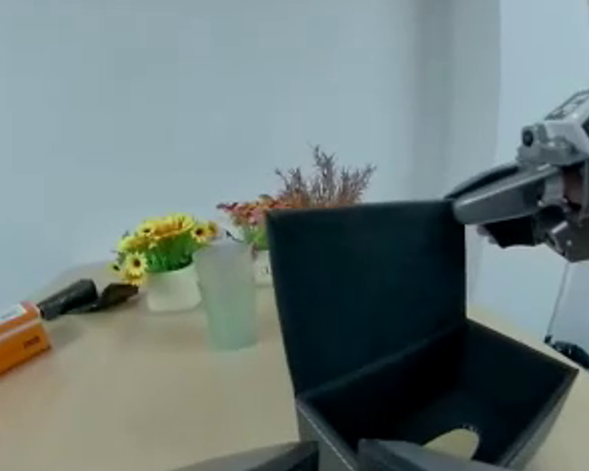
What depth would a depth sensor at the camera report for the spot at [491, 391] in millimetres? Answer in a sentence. Seen from the camera, the spot at [491, 391] lies at a depth of 237 mm.
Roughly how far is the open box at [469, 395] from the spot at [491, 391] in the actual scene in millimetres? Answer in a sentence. distance from the open box at [469, 395] to the spot at [491, 391] is roughly 29 mm
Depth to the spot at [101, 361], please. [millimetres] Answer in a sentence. The spot at [101, 361] lies at roughly 384 mm from the camera.
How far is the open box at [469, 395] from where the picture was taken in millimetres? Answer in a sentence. The range from the camera to the open box at [469, 395] is 258 mm.
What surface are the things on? They are on a light wood-coloured tabletop.
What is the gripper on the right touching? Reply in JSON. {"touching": "lid of the black box"}
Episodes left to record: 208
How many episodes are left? 208 episodes
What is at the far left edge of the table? It is an orange box with a white label.
